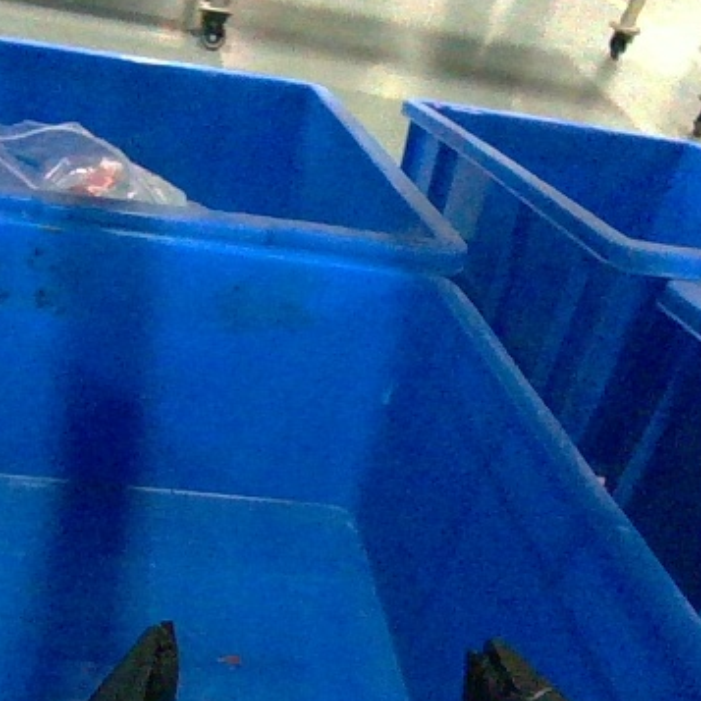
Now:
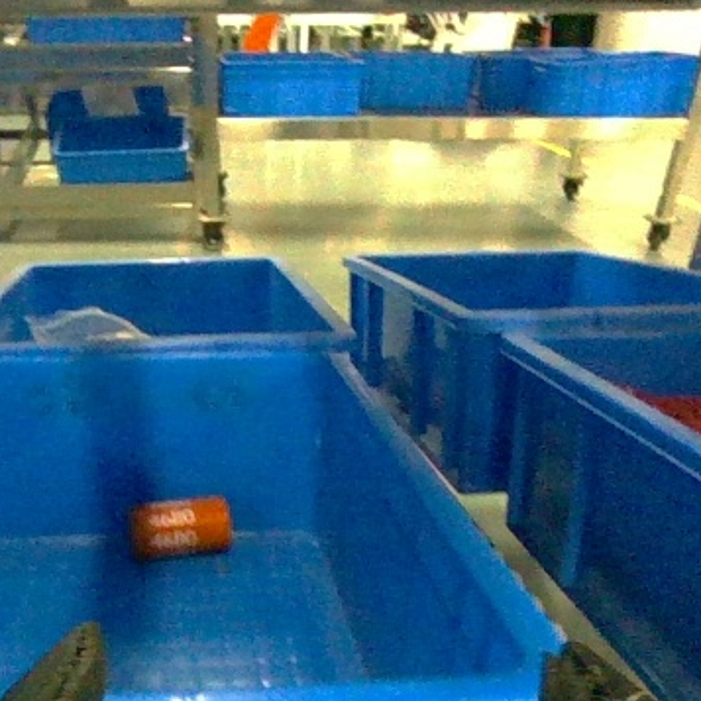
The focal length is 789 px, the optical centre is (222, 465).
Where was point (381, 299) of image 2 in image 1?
[453, 170]
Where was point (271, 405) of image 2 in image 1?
[332, 336]
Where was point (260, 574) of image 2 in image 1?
[280, 575]
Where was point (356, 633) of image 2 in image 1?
out of view
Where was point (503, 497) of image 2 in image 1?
hidden
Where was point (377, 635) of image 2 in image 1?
out of view
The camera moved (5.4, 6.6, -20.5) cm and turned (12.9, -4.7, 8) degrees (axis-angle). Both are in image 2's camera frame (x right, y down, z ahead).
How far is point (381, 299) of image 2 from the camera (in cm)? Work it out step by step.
Same point in image 1: (453, 170)
Lens distortion: small
With the camera's turn undone = (453, 170) rotated by (-12.9, 4.7, -8) degrees = (479, 323)
Shift in x = 479 - 381 = 98 px
Pixels from centre = 479 - 222 = 257 px
Depth = (focal length · move right - pixels from centre · move ahead) / shift = (789 · 5.4 - 257 · (-20.5)) / 98 = (4260.6 - (-5268.5)) / 98 = 9529.1 / 98 = 97.2 cm
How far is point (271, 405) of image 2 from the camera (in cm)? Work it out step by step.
Same point in image 1: (332, 336)
Lens distortion: small
With the camera's turn undone = (332, 336) rotated by (-12.9, 4.7, -8) degrees = (390, 495)
Shift in x = 390 - 271 = 119 px
Pixels from centre = 390 - 222 = 168 px
Depth = (focal length · move right - pixels from centre · move ahead) / shift = (789 · 5.4 - 168 · (-20.5)) / 119 = (4260.6 - (-3444)) / 119 = 7704.6 / 119 = 64.7 cm
